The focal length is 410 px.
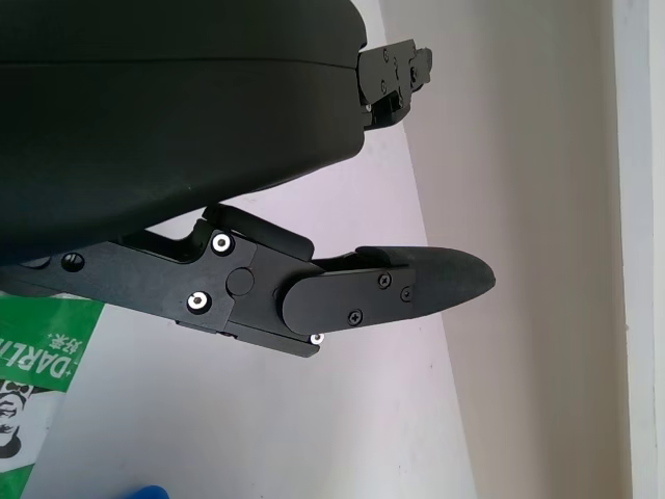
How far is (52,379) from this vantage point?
11.9 cm

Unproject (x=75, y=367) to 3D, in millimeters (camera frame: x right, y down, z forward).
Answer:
(-80, 38, 126)

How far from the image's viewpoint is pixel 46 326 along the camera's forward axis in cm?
11.7

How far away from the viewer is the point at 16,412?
112mm

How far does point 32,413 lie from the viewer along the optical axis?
0.12 m

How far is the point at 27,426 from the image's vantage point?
0.11 meters

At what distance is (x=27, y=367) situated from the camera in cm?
11.4

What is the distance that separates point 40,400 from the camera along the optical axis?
117mm

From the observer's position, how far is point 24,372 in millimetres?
113

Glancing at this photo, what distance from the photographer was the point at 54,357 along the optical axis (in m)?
0.12
